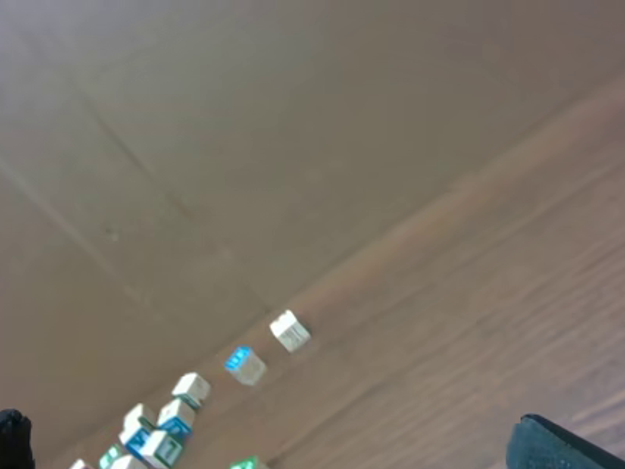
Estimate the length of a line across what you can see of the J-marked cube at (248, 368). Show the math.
True span ≈ 4.2 cm
Edge pixels: (232, 352), (258, 378)
Apparent span = √((258 − 232)² + (378 − 352)²) = 37 px
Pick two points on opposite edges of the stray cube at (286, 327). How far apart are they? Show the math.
True span ≈ 4.1 cm
Edge pixels: (278, 317), (300, 344)
Apparent span = √((300 − 278)² + (344 − 317)²) = 35 px
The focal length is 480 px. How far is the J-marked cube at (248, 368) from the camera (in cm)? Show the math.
Depth = focal length × true span / apparent span = 480 × 4.2 / 37 = 54.5 cm
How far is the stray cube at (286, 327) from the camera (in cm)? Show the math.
Depth = focal length × true span / apparent span = 480 × 4.1 / 35 = 56.2 cm
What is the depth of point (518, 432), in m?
0.09
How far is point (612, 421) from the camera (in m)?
0.25
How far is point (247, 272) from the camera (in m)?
0.65
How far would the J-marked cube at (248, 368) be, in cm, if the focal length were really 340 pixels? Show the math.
Depth = focal length × true span / apparent span = 340 × 4.2 / 37 = 38.6 cm
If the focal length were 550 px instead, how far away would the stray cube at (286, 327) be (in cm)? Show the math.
Depth = focal length × true span / apparent span = 550 × 4.1 / 35 = 64.4 cm
